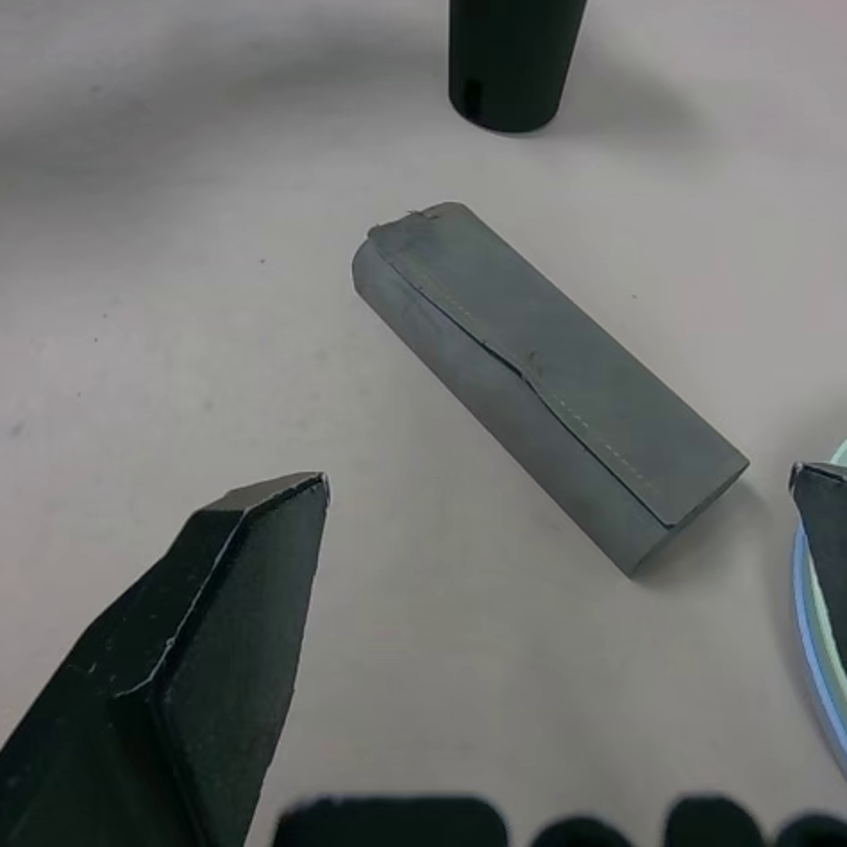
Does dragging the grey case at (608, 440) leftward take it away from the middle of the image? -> no
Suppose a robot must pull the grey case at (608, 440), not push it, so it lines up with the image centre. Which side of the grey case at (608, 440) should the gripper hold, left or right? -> left
